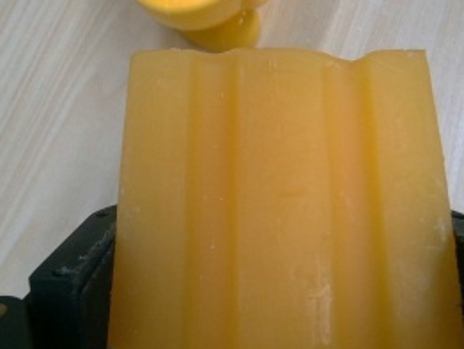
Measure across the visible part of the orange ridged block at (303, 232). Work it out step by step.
Real size ≈ 6.6 cm
Edge pixels: (117, 232), (450, 232)
Size in pixels = 450 - 117 = 333 px
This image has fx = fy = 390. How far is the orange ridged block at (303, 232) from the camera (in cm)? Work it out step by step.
Depth = focal length * real size / size in pixels = 390 * 6.6 / 333 = 7.7 cm
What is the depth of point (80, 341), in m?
0.067
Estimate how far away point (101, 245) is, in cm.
7.4
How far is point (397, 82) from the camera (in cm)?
8.1
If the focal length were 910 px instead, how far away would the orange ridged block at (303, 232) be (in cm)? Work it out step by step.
Depth = focal length * real size / size in pixels = 910 * 6.6 / 333 = 18.0 cm
